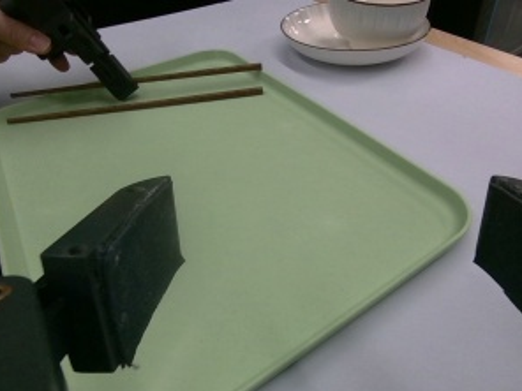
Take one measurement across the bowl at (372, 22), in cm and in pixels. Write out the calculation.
Real size ~ 10.3 cm
Opposite edges: (332, 21), (424, 21)
Size in the image = 424 - 332 = 92 px
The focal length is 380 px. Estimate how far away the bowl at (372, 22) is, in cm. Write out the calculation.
Depth = focal length * real size / size in the image = 380 * 10.3 / 92 = 42.5 cm
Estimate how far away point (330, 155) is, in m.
0.313
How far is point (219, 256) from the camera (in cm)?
24.1
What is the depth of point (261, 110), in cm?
37.2
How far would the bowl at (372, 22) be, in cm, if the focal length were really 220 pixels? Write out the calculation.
Depth = focal length * real size / size in the image = 220 * 10.3 / 92 = 24.6 cm
